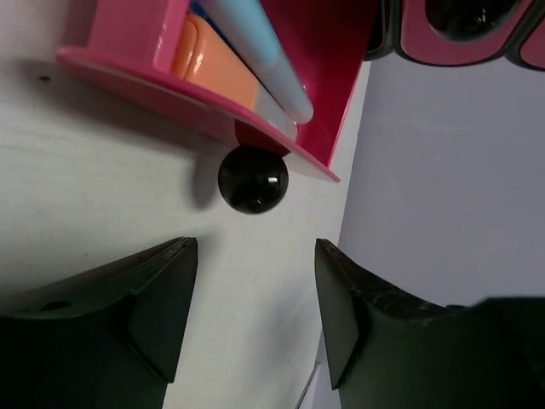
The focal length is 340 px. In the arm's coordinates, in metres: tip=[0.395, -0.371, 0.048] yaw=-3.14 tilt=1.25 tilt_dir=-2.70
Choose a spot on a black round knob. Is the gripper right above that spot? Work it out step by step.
Black round knob: at (252, 175)
Going straight down, the gripper lands at: (197, 233)
Offset right in the image ≈ 0.001 m
Offset up in the image ≈ 0.033 m
Image right, in the arm's axes = (cos(yaw), sin(yaw)) = (cos(-3.14), sin(-3.14)) = (-1.000, -0.002)
Image up, in the arm's axes = (-sin(yaw), cos(yaw)) = (0.002, -1.000)
Move = offset right · image right + offset up · image up = 0.001 · (-1.000, -0.002) + 0.033 · (0.002, -1.000) = (-0.001, -0.033) m
New position = tip + move = (0.395, -0.371) + (-0.001, -0.033) = (0.394, -0.404) m
Distance to move = √((-0.001)² + (-0.033)²) = 0.033 m
Lined up (within 0.02 m)? 0.033 ≥ 0.02, so no
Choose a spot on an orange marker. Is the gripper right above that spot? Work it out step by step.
Orange marker: at (205, 61)
Going straight down, the gripper lands at: (197, 233)
Offset right in the image ≈ -0.025 m (as if seen from straight overhead; perspective puts the point's pixel right of the landing spot)
Offset up in the image ≈ 0.077 m
Image right, in the arm's axes = (cos(yaw), sin(yaw)) = (cos(-3.14), sin(-3.14)) = (-1.000, -0.002)
Image up, in the arm's axes = (-sin(yaw), cos(yaw)) = (0.002, -1.000)
Move = offset right · image right + offset up · image up = -0.025 · (-1.000, -0.002) + 0.077 · (0.002, -1.000) = (0.025, -0.077) m
New position = tip + move = (0.395, -0.371) + (0.025, -0.077) = (0.420, -0.448) m
Distance to move = √(0.025² + (-0.077)²) = 0.081 m
Lined up (within 0.02 m)? 0.081 ≥ 0.02, so no
